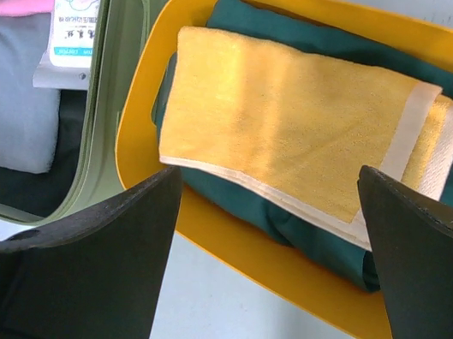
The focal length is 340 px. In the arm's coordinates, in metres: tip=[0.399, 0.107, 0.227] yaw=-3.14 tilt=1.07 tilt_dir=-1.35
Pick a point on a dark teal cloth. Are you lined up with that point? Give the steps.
Dark teal cloth: at (235, 15)
Going straight down, the gripper lands at: (326, 171)
Error right in the image ≈ -0.075 m
Error up in the image ≈ 0.136 m
Image right, in the arm's axes = (cos(yaw), sin(yaw)) = (cos(-3.14), sin(-3.14)) = (-1.000, -0.002)
Image up, in the arm's axes = (-sin(yaw), cos(yaw)) = (0.002, -1.000)
Move = error right × image right + error up × image up = -0.075 × (-1.000, -0.002) + 0.136 × (0.002, -1.000) = (0.075, -0.136) m
Goal = tip + move = (0.399, 0.107) + (0.075, -0.136) = (0.474, -0.029) m
Length of the move = √(0.075² + (-0.136)²) = 0.155 m
Lined up (within 0.02 m)? 0.155 ≥ 0.02, so no
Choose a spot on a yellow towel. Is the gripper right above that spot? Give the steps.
Yellow towel: at (286, 122)
Going straight down, the gripper lands at: (326, 171)
Error right in the image ≈ -0.035 m
Error up in the image ≈ 0.041 m
Image right, in the arm's axes = (cos(yaw), sin(yaw)) = (cos(-3.14), sin(-3.14)) = (-1.000, -0.002)
Image up, in the arm's axes = (-sin(yaw), cos(yaw)) = (0.002, -1.000)
Move = error right × image right + error up × image up = -0.035 × (-1.000, -0.002) + 0.041 × (0.002, -1.000) = (0.035, -0.041) m
Goal = tip + move = (0.399, 0.107) + (0.035, -0.041) = (0.434, 0.066) m
Length of the move = √(0.035² + (-0.041)²) = 0.054 m
Lined up (within 0.02 m)? 0.054 ≥ 0.02, so no
